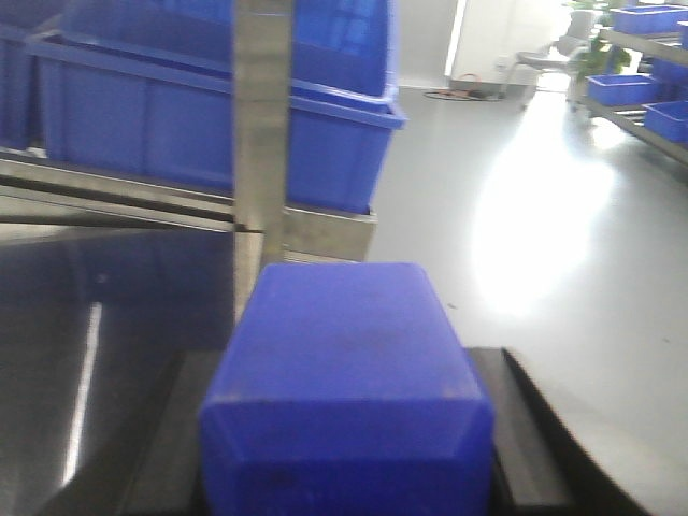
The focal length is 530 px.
The pale grey floor at x=559, y=214 lies at roughly 248.4 centimeters from the camera.
The camera depth at the spot at x=201, y=251 is 61.8 centimeters.
The camera depth at the spot at x=116, y=77 is 64.6 centimeters.
